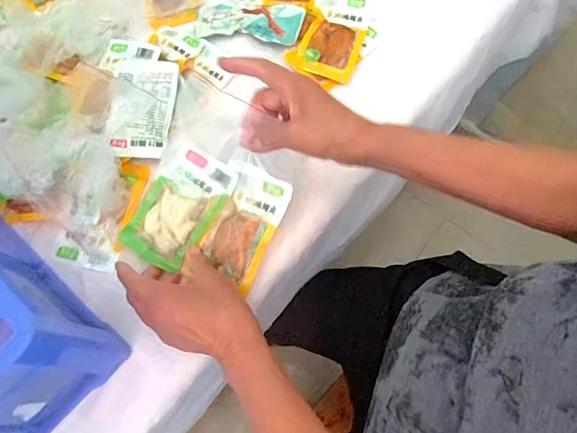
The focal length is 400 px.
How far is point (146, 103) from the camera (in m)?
0.499
